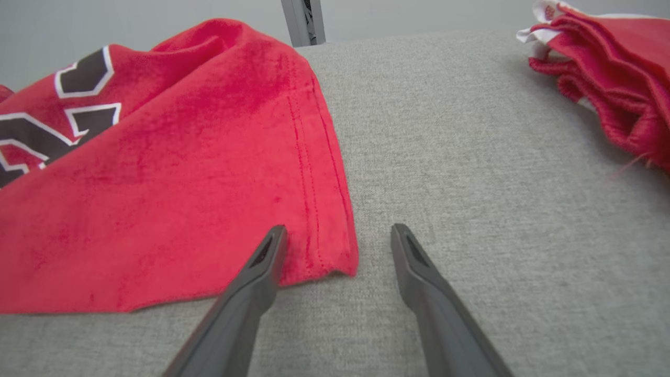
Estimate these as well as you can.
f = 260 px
Prompt: Looking at this photo, what's the depth of the spot at <244, 29>? Report lengths in inches. Answer in a sentence.
Response: Seen from the camera, the spot at <244, 29> lies at a depth of 6.7 inches.

Prompt: Looking at this photo, what's the depth of the spot at <133, 100>? Report lengths in inches. Answer in a sentence.
Response: Seen from the camera, the spot at <133, 100> lies at a depth of 5.8 inches.

Prompt: Looking at this photo, what's the depth of the spot at <344, 161>? Report lengths in inches. Answer in a sentence.
Response: Seen from the camera, the spot at <344, 161> lies at a depth of 5.4 inches.

Prompt: Looking at this photo, what's the depth of the spot at <55, 314>? Report lengths in inches. Answer in a sentence.
Response: Seen from the camera, the spot at <55, 314> lies at a depth of 4.3 inches.

